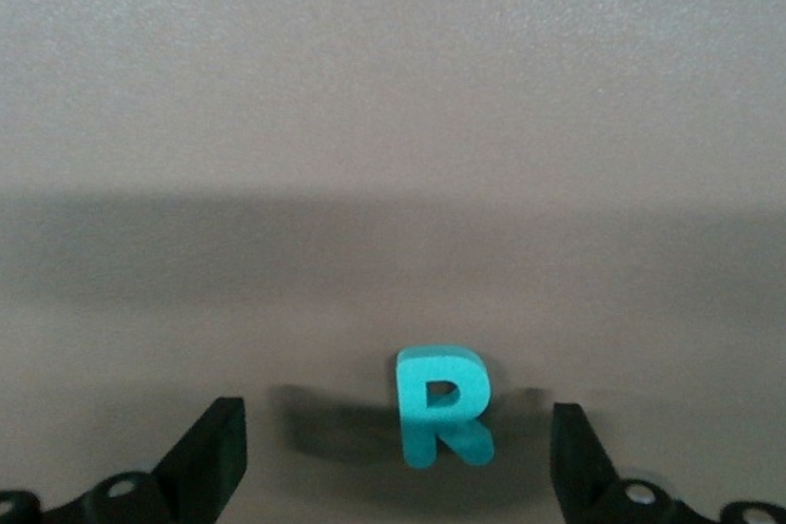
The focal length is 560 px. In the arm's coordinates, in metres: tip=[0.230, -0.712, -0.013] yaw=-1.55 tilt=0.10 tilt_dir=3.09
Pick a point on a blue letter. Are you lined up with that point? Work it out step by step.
Blue letter: at (431, 415)
Where the gripper would land: (399, 432)
Error right in the picture ≈ 0.010 m
Error up in the picture ≈ 0.012 m
Picture right, in the arm's axes = (cos(yaw), sin(yaw)) = (cos(-1.55), sin(-1.55)) = (0.021, -1.000)
Picture up, in the arm's axes = (-sin(yaw), cos(yaw)) = (1.000, 0.021)
Move = error right * picture right + error up * picture up = 0.010 * (0.021, -1.000) + 0.012 * (1.000, 0.021) = (0.012, -0.010) m
Goal = tip + move = (0.230, -0.712) + (0.012, -0.010) = (0.242, -0.722) m
Distance to move = sqrt(0.012^2 + (-0.010)^2) = 0.016 m
Lined up (within 0.02 m)? 0.016 < 0.02, so yes
